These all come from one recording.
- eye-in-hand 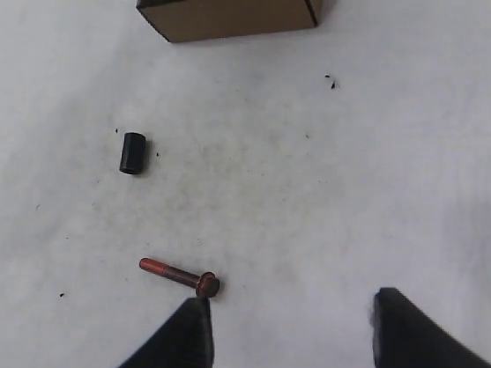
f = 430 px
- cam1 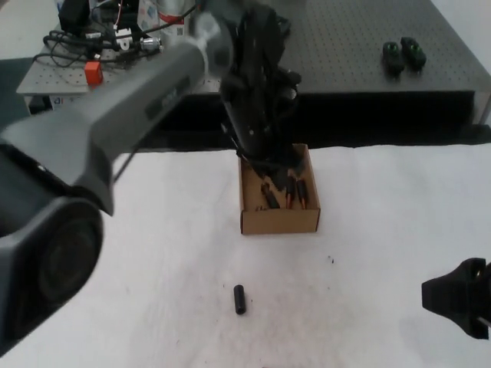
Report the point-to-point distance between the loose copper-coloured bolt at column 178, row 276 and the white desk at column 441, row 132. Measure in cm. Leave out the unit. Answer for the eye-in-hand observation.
22.5

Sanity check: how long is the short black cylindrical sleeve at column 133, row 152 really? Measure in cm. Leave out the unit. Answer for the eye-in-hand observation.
3.6

